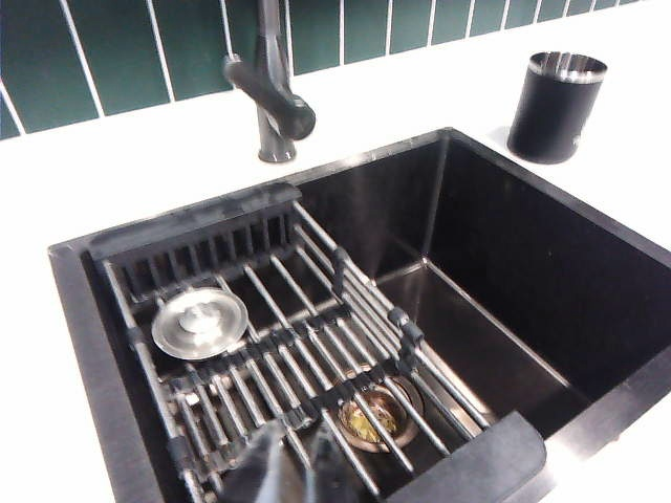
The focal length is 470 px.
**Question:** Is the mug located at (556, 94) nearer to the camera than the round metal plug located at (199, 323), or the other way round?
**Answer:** round metal plug

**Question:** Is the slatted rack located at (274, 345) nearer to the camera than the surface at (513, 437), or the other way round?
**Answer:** surface at (513, 437)

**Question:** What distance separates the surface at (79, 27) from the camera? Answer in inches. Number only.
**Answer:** 18.2

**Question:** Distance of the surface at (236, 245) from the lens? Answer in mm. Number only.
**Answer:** 508

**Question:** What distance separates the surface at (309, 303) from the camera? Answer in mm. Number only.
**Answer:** 490

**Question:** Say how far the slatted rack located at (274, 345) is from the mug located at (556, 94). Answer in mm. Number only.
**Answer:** 402

